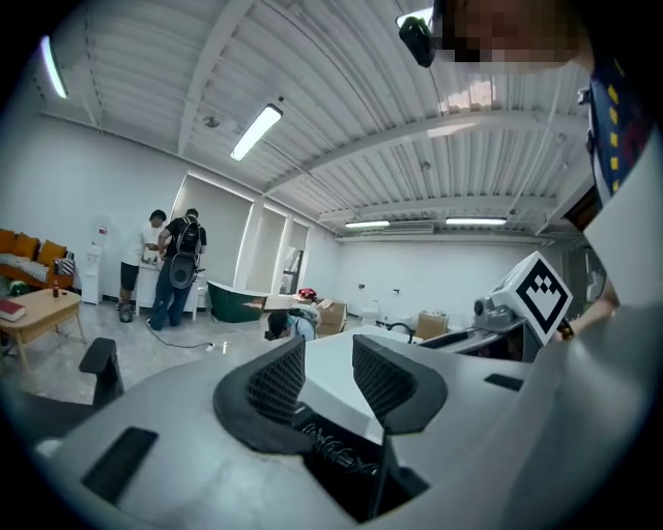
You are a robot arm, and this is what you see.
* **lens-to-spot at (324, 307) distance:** 3.11 metres
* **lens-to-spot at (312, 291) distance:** 3.99 metres
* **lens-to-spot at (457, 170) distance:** 1.79 metres
